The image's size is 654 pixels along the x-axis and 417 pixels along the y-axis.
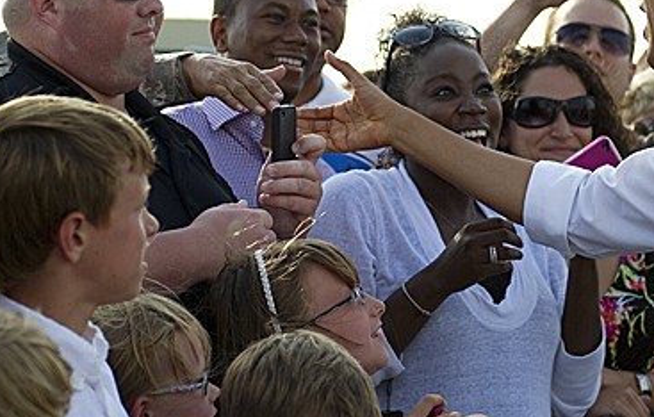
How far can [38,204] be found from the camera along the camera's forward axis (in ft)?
9.24

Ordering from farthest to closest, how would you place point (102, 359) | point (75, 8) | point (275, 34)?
1. point (275, 34)
2. point (75, 8)
3. point (102, 359)

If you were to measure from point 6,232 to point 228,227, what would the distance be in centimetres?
93

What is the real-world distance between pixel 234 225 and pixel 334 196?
0.92 metres

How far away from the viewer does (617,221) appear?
4316mm

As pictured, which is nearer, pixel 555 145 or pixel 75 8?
pixel 75 8

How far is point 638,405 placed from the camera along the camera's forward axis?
15.9ft

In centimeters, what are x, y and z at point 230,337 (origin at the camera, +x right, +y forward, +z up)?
(-20, 380, -27)

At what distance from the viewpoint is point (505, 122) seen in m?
5.58

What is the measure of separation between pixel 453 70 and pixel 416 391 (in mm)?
982

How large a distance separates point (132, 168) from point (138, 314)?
0.52 meters

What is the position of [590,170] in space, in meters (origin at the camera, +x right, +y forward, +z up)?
(0.68, 4.74, 0.10)

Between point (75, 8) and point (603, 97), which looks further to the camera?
point (603, 97)

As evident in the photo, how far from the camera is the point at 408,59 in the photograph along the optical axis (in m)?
5.09

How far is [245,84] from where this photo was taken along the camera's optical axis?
4714 millimetres

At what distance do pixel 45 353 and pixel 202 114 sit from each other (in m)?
2.40

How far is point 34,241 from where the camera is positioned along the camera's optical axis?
2833mm

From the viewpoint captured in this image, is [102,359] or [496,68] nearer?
[102,359]

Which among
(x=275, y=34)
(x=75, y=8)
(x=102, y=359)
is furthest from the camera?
(x=275, y=34)

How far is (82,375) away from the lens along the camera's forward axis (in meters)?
2.84

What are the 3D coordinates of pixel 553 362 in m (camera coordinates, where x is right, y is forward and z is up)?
(0.58, 4.67, -0.39)

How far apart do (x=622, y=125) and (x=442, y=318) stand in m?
1.47

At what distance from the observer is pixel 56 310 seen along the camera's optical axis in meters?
2.86
